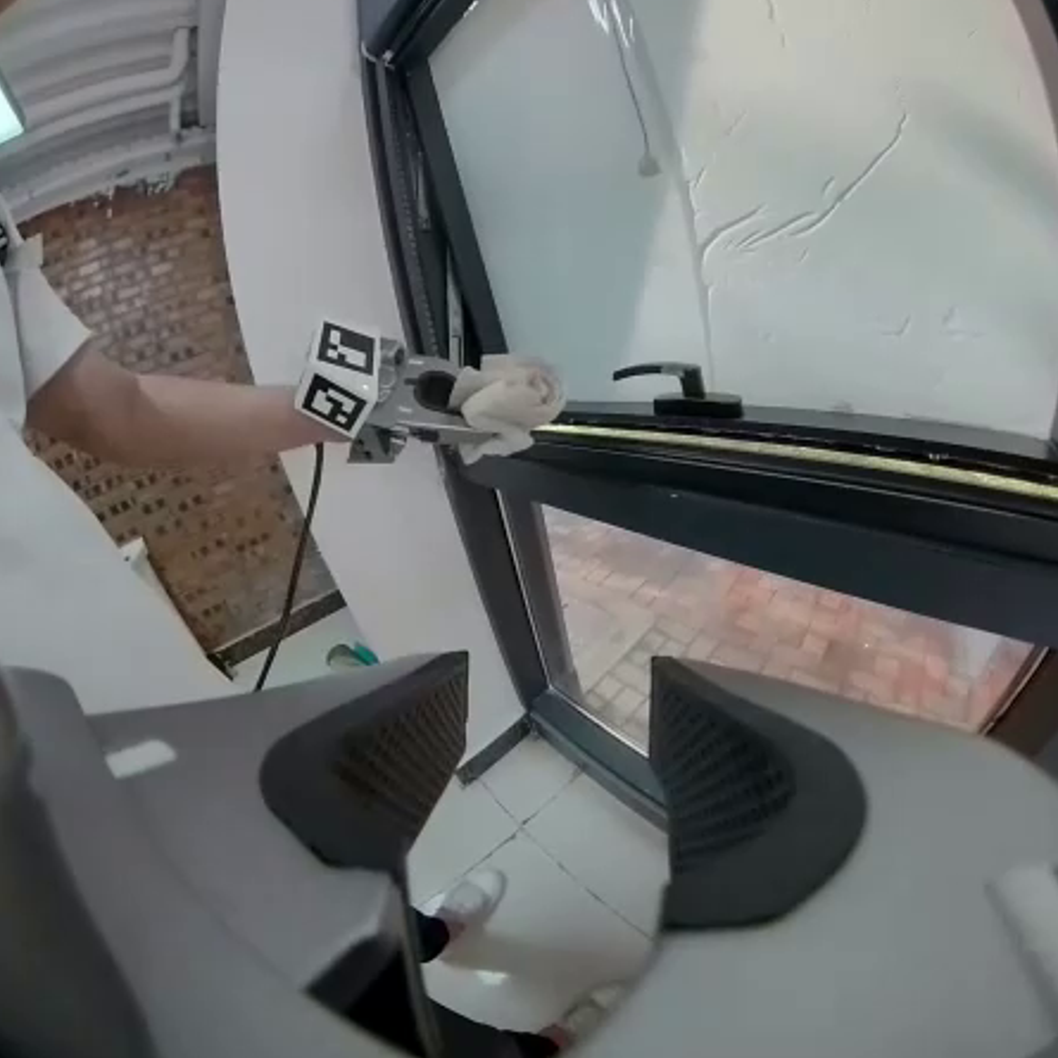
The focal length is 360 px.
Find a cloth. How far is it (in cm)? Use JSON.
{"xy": [512, 395], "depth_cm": 31.6}
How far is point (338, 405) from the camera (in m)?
0.282
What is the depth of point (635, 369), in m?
0.426
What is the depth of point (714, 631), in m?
1.296
